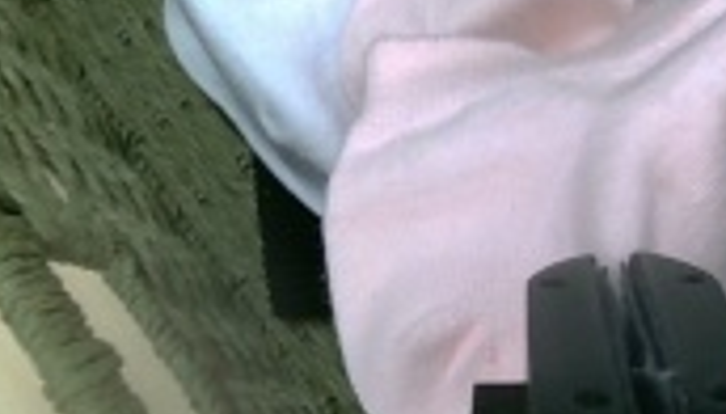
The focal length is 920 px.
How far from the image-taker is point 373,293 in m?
0.15

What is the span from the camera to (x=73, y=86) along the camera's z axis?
277 millimetres

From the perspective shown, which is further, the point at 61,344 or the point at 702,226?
the point at 61,344

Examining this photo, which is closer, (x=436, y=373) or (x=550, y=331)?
(x=550, y=331)

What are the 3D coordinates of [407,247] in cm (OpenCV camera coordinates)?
(0.7, 0.6, 14.7)

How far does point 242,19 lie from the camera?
0.767 feet

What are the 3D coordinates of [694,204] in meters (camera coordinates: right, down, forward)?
(0.048, 0.000, 0.128)

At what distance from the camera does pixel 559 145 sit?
140 mm

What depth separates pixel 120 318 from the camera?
0.29 m

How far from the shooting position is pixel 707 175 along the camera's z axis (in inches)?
4.99

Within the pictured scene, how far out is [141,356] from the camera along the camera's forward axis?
285mm

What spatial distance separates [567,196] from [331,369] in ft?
0.46

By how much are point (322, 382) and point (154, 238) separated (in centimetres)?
6.0

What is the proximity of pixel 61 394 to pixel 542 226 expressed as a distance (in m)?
0.08

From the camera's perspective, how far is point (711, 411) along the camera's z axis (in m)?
0.07

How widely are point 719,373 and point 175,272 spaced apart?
0.17 metres

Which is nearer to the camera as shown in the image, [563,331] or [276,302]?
[563,331]

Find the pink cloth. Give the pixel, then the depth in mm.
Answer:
[567, 133], 140 mm
